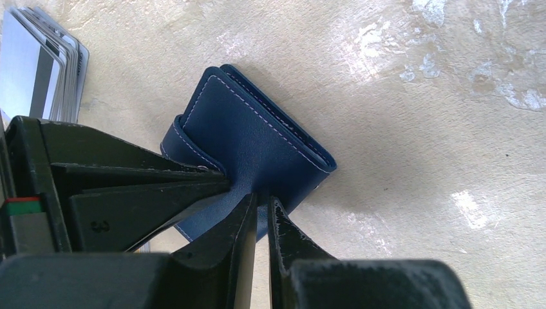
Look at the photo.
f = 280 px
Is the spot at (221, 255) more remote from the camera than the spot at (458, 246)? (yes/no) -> no
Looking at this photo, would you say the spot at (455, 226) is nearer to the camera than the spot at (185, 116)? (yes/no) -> yes
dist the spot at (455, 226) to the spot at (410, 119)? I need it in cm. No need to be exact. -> 5 centimeters
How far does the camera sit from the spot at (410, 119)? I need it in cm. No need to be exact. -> 12 centimeters
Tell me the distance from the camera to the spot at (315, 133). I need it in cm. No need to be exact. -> 14 centimeters
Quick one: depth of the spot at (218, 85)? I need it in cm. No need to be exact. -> 13 centimeters
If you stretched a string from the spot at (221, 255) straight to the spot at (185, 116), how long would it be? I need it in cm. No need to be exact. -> 9 centimeters
